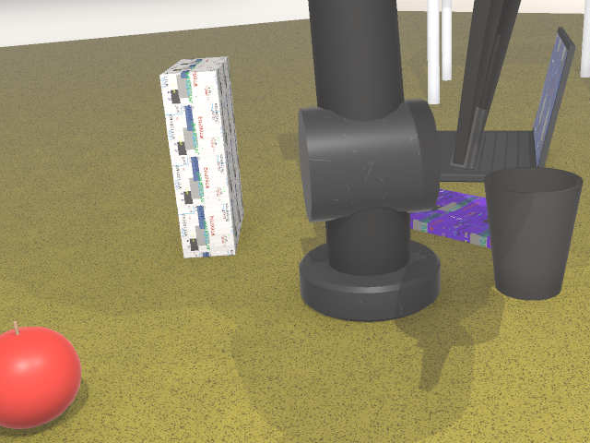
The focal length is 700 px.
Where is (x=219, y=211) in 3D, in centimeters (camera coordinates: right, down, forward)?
(-8.6, -1.1, 80.5)

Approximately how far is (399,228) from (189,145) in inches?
10.53

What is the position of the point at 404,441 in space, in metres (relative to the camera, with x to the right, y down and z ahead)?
(0.075, 0.150, 0.474)

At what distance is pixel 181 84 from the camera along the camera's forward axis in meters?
0.758

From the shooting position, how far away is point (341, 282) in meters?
0.643

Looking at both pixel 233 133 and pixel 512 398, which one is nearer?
pixel 512 398

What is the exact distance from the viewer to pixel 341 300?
2.091 feet

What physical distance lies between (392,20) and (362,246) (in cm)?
20.6

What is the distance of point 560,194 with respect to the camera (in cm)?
60.9

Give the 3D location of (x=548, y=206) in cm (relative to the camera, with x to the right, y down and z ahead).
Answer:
(22.6, -1.4, 61.2)

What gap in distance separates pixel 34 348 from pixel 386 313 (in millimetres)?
298

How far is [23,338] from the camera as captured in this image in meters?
0.510

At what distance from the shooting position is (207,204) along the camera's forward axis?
0.802m

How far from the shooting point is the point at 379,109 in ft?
2.022

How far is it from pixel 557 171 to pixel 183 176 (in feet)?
1.311

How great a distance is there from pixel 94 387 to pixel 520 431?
0.332 meters

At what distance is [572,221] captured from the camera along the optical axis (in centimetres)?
63.4

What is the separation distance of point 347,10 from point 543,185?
262 millimetres

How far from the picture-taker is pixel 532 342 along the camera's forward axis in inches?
22.95
